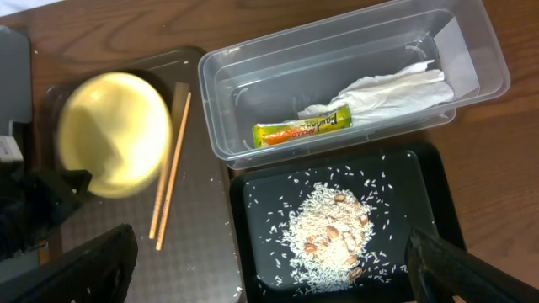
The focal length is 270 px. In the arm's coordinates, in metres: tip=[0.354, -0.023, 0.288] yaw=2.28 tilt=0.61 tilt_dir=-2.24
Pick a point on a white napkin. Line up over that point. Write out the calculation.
White napkin: at (382, 97)
Where the gripper would land: (296, 210)
Error right in the picture ≈ 0.118 m
Error up in the picture ≈ 0.149 m
Picture right, in the arm's axes = (cos(yaw), sin(yaw)) = (cos(2.28), sin(2.28)) = (-0.651, 0.759)
Picture up, in the arm's axes = (-sin(yaw), cos(yaw)) = (-0.759, -0.651)
Move = error right × picture right + error up × picture up = 0.118 × (-0.651, 0.759) + 0.149 × (-0.759, -0.651) = (-0.190, -0.007) m
Goal = tip + move = (0.354, -0.023) + (-0.190, -0.007) = (0.164, -0.030) m
Distance to move = √((-0.190)² + (-0.007)²) = 0.190 m
Already lined up (within 0.02 m)? 0.190 ≥ 0.02, so no
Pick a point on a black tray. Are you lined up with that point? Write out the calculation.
Black tray: at (418, 198)
Where the gripper would land: (296, 210)
Error right in the picture ≈ 0.162 m
Error up in the picture ≈ 0.017 m
Picture right, in the arm's axes = (cos(yaw), sin(yaw)) = (cos(2.28), sin(2.28)) = (-0.651, 0.759)
Picture up, in the arm's axes = (-sin(yaw), cos(yaw)) = (-0.759, -0.651)
Move = error right × picture right + error up × picture up = 0.162 × (-0.651, 0.759) + 0.017 × (-0.759, -0.651) = (-0.118, 0.112) m
Goal = tip + move = (0.354, -0.023) + (-0.118, 0.112) = (0.236, 0.089) m
Distance to move = √((-0.118)² + 0.112²) = 0.163 m
Lined up (within 0.02 m)? 0.163 ≥ 0.02, so no
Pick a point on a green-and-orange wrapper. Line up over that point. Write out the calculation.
Green-and-orange wrapper: at (274, 134)
Where the gripper would land: (296, 210)
Error right in the picture ≈ -0.028 m
Error up in the picture ≈ 0.101 m
Picture right, in the arm's axes = (cos(yaw), sin(yaw)) = (cos(2.28), sin(2.28)) = (-0.651, 0.759)
Picture up, in the arm's axes = (-sin(yaw), cos(yaw)) = (-0.759, -0.651)
Move = error right × picture right + error up × picture up = -0.028 × (-0.651, 0.759) + 0.101 × (-0.759, -0.651) = (-0.058, -0.087) m
Goal = tip + move = (0.354, -0.023) + (-0.058, -0.087) = (0.296, -0.110) m
Distance to move = √((-0.058)² + (-0.087)²) = 0.105 m
Already lined up (within 0.02 m)? 0.105 ≥ 0.02, so no
